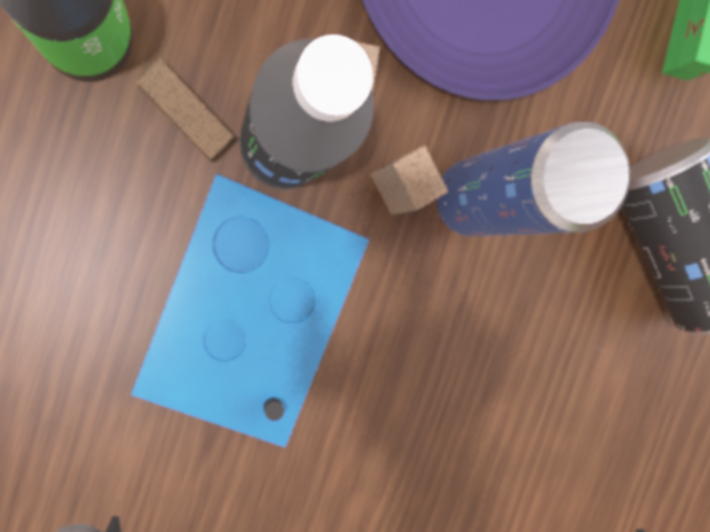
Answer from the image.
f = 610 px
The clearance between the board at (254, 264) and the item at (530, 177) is 54 millimeters.
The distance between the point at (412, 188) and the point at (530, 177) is 83 millimeters.
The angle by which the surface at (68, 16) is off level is 59 deg.
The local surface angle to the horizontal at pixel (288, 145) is 63 deg.
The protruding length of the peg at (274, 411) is 12 millimeters.
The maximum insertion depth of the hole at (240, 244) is 6 millimeters.
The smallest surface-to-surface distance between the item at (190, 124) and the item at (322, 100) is 4 millimeters.
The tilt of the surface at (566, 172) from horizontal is 0 deg.
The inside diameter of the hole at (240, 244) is 36 millimeters.
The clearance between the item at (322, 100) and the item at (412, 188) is 31 millimeters.
